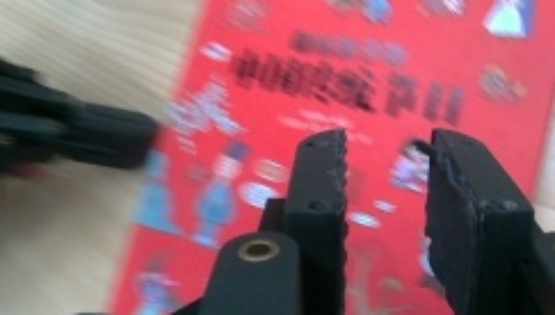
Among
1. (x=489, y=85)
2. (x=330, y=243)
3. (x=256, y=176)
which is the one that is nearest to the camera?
(x=330, y=243)

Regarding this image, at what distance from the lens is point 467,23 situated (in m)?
0.192

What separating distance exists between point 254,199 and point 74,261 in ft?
0.414

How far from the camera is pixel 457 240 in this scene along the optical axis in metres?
0.078

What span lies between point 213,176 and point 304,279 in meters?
0.167

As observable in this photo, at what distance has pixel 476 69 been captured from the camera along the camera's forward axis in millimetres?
187

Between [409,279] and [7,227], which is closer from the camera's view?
[409,279]

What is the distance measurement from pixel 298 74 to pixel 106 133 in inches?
3.73

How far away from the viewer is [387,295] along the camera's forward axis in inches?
7.45

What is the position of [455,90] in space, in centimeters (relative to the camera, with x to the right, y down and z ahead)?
(7.1, -2.7, 18.9)

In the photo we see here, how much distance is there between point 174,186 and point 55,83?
0.129 meters

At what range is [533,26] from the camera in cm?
17.9

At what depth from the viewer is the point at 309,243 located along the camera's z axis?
0.074 metres

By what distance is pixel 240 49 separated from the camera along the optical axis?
24.4cm

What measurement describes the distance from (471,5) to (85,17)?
23.7 centimetres

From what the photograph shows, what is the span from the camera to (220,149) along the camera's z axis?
0.239 m

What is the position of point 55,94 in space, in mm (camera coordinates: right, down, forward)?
(-111, -32, 268)

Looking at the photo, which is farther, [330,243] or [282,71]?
[282,71]

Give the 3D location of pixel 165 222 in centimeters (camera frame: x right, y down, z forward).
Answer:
(-5.2, 3.1, 24.9)

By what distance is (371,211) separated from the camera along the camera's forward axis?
0.198 meters

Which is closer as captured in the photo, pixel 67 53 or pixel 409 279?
pixel 409 279

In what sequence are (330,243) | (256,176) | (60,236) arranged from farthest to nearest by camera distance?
(60,236), (256,176), (330,243)

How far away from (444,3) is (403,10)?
0.018 m
